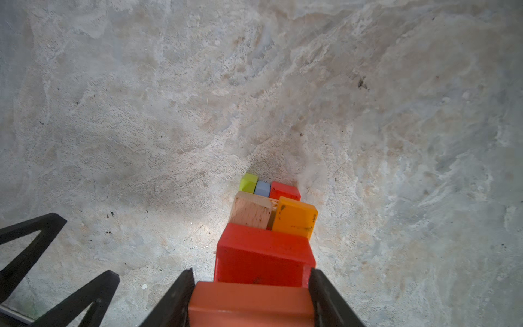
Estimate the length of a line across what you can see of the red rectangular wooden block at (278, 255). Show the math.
Actual span ≈ 6.2 cm
Opposite edges: (216, 252), (314, 258)
Span in pixels = sqrt((314 - 216)^2 + (258 - 252)^2) = 98 px
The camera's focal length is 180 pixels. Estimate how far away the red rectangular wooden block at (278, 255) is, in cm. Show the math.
Depth = focal length * actual span / span in pixels = 180 * 6.2 / 98 = 11.4 cm
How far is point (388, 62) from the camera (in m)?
0.172
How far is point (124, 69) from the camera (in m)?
0.204
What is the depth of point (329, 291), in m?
0.075
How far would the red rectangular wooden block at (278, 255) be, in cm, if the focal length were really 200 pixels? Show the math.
Depth = focal length * actual span / span in pixels = 200 * 6.2 / 98 = 12.7 cm
